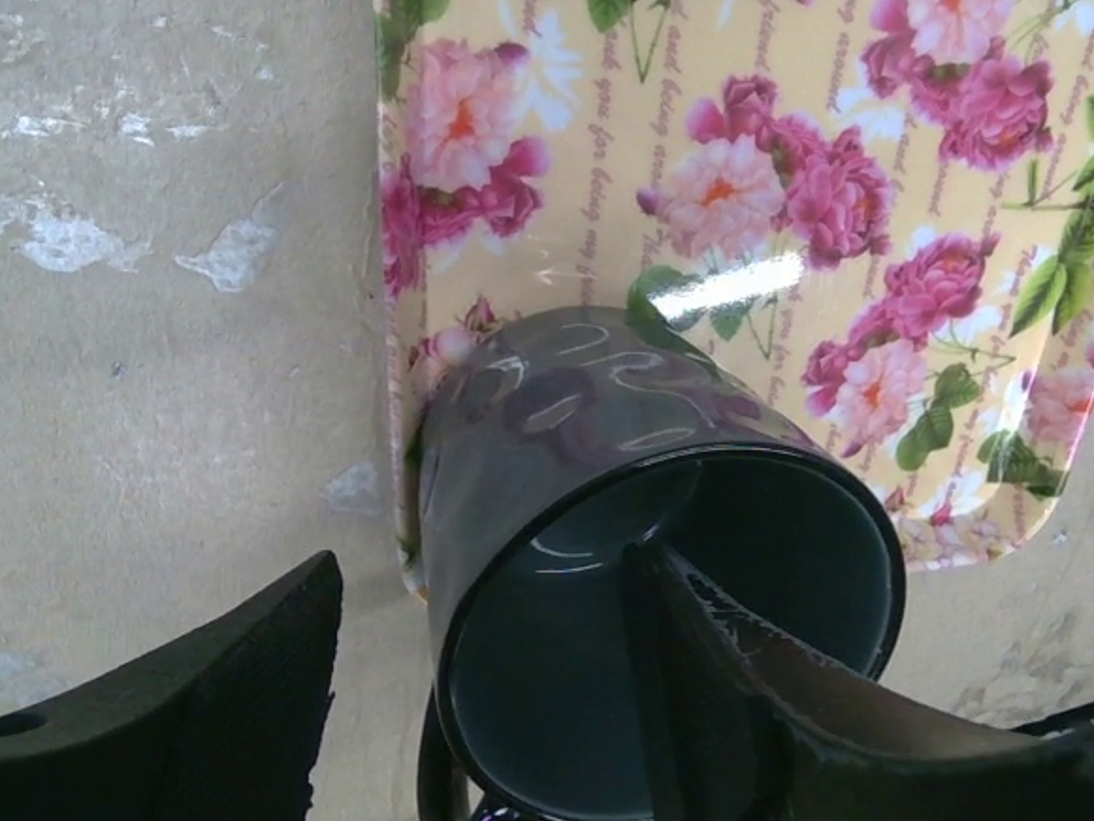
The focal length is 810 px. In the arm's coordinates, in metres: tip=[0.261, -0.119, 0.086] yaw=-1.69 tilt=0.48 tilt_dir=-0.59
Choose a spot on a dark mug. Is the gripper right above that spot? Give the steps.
Dark mug: at (599, 447)
Spot straight below the gripper: (446, 421)
Offset right in the image ≈ 0.016 m
Offset up in the image ≈ 0.024 m (measured in the arm's xy plane; from this camera angle, the point appears below the landing spot)
Image right, in the arm's axes = (cos(yaw), sin(yaw)) = (cos(-1.69), sin(-1.69)) = (-0.119, -0.993)
Image up, in the arm's axes = (-sin(yaw), cos(yaw)) = (0.993, -0.119)
Move = offset right × image right + offset up × image up = 0.016 × (-0.119, -0.993) + 0.024 × (0.993, -0.119) = (0.022, -0.019) m
Goal = tip + move = (0.261, -0.119) + (0.022, -0.019) = (0.283, -0.138) m
Length of the move = √(0.022² + (-0.019)²) = 0.029 m
Lined up (within 0.02 m)? 0.029 ≥ 0.02, so no
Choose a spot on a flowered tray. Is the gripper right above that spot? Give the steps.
Flowered tray: at (821, 159)
Spot straight below the gripper: (446, 421)
Offset right in the image ≈ 0.099 m
Offset up in the image ≈ 0.062 m
Image right, in the arm's axes = (cos(yaw), sin(yaw)) = (cos(-1.69), sin(-1.69)) = (-0.119, -0.993)
Image up, in the arm's axes = (-sin(yaw), cos(yaw)) = (0.993, -0.119)
Move = offset right × image right + offset up × image up = 0.099 × (-0.119, -0.993) + 0.062 × (0.993, -0.119) = (0.050, -0.106) m
Goal = tip + move = (0.261, -0.119) + (0.050, -0.106) = (0.311, -0.225) m
Length of the move = √(0.050² + (-0.106)²) = 0.117 m
Lined up (within 0.02 m)? 0.117 ≥ 0.02, so no
